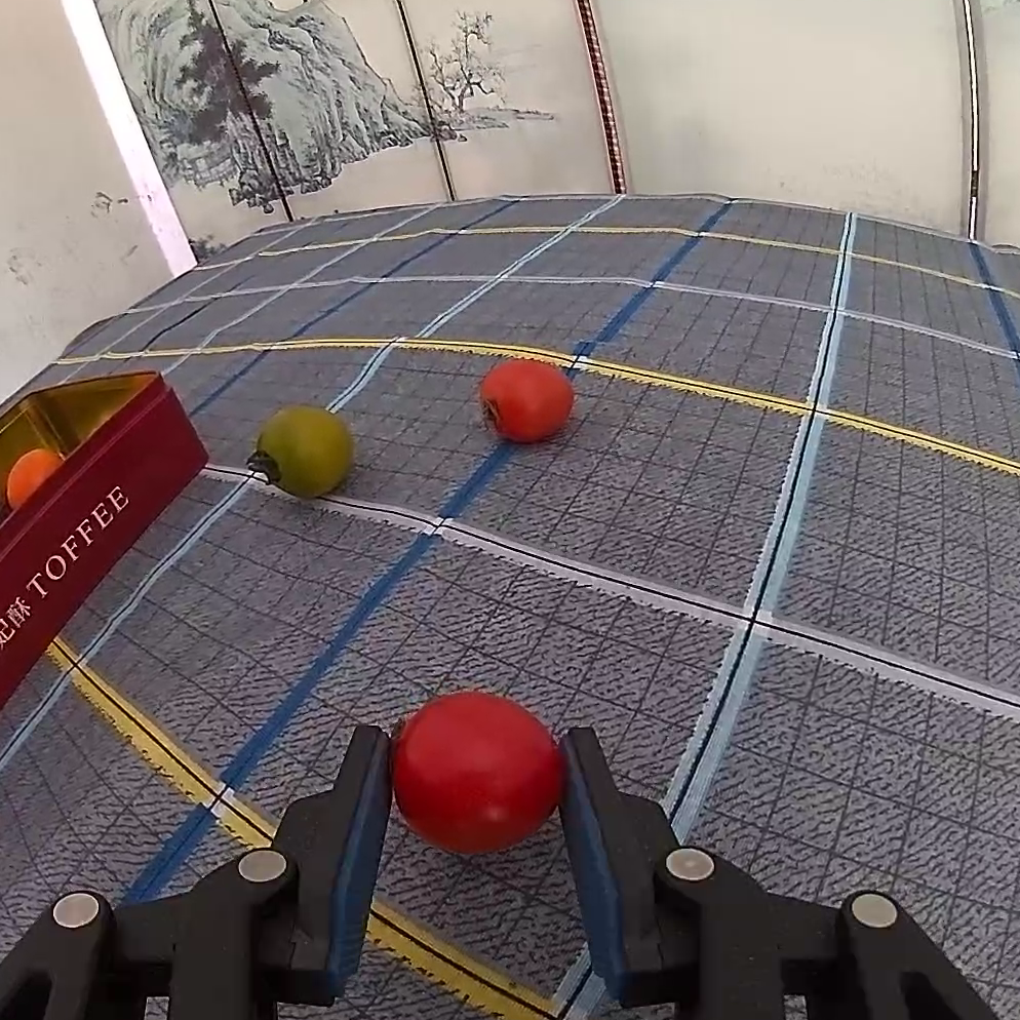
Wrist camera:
Q: Would a line sliding down from the top of the photo reach the red fruit seen at column 473, row 768 before the green fruit seen at column 302, row 448?
A: No.
Q: Would taping a card over the left half of the image leave the green fruit seen at column 302, row 448 mostly uncovered?
A: No.
Q: Interpolating halfway from the green fruit seen at column 302, row 448 toward the red fruit seen at column 473, row 768, is the new point to the left or right of where you started?
A: Right.
Q: If a radar at the camera scanned the scene, which of the green fruit seen at column 302, row 448 or the red fruit seen at column 473, row 768 would give the shorter echo delay?
A: The red fruit.
